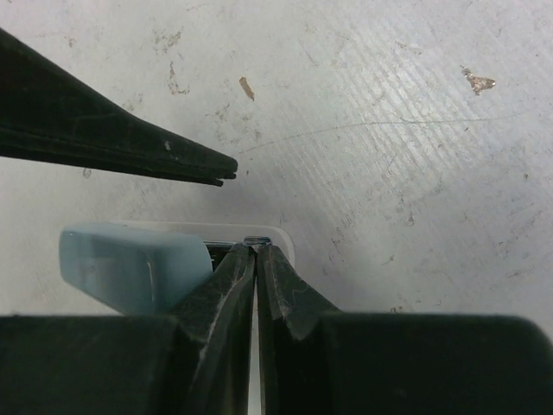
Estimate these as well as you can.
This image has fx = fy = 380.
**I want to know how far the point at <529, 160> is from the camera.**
11.8 centimetres.

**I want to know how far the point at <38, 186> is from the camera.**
21.7 centimetres.

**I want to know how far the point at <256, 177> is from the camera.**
15.8 centimetres.

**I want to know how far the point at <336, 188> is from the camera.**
14.4 centimetres.

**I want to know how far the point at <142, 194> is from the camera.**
18.4 centimetres.

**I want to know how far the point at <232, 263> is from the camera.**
11.6 centimetres.

